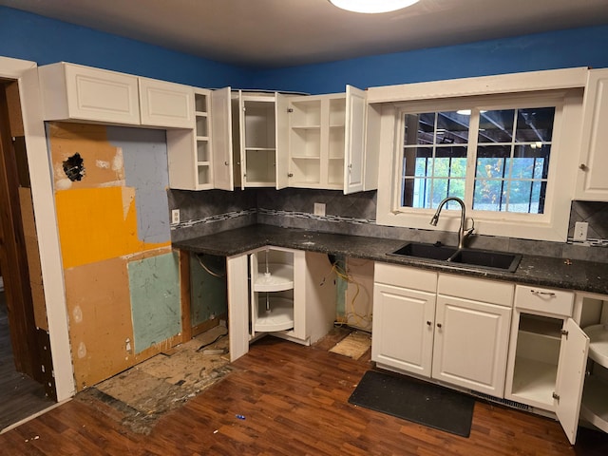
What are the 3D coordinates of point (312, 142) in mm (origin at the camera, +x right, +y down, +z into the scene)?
(70, -738, 3377)

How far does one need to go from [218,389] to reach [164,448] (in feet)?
1.80

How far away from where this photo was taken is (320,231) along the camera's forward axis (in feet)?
11.5

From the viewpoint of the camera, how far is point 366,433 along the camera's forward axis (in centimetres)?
216

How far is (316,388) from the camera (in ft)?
8.50

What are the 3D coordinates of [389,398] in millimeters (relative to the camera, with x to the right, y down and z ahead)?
(545, 1081, 2467)

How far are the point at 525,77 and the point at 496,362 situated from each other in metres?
1.73

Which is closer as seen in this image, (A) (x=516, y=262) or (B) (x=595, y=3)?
(B) (x=595, y=3)

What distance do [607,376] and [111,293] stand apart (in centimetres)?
321

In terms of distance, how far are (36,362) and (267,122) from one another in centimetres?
249

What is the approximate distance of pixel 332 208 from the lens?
11.2 feet

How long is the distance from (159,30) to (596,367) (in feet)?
11.4

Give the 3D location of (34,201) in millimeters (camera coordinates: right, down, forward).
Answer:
(-1531, -148, 2211)

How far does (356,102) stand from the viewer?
2773mm

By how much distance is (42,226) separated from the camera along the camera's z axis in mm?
2248

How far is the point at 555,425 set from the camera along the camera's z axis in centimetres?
224

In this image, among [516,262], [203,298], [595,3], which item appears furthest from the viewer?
[203,298]

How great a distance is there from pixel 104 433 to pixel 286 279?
1566mm

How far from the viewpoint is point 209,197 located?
11.0 ft

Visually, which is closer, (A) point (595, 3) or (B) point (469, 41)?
(A) point (595, 3)

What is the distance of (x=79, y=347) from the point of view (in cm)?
249

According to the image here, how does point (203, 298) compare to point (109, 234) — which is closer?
point (109, 234)

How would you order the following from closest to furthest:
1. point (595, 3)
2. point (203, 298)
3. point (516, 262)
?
point (595, 3) → point (516, 262) → point (203, 298)
